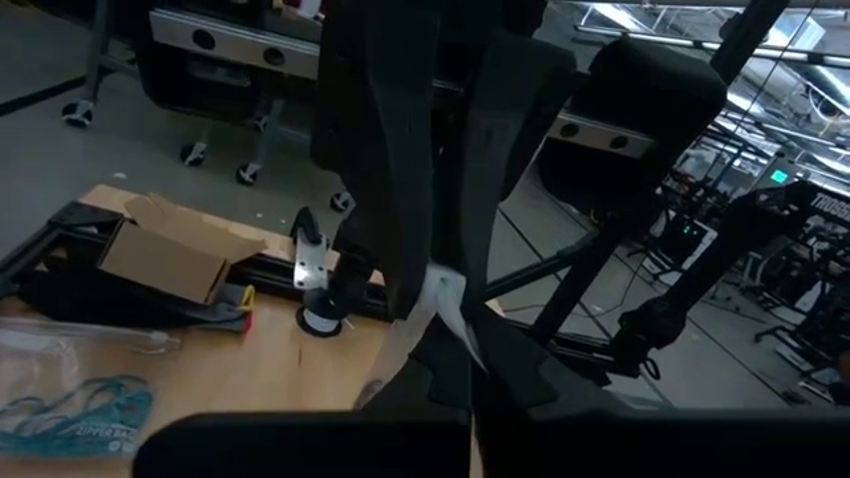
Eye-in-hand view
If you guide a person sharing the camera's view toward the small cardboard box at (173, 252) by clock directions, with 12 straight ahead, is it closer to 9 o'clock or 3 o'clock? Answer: 9 o'clock.
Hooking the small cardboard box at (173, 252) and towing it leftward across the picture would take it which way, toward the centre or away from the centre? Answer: Away from the centre.
